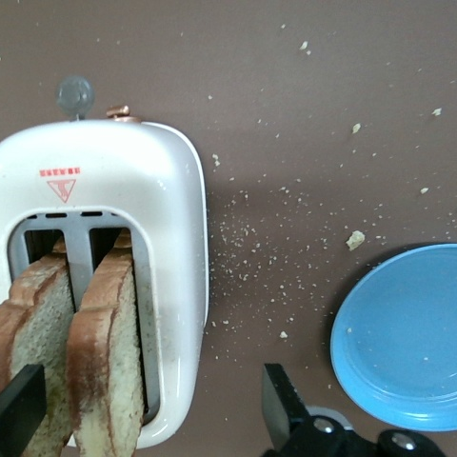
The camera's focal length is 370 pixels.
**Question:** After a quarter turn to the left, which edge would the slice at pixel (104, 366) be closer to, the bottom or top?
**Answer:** bottom

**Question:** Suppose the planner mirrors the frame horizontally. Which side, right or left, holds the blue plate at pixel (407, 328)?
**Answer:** left

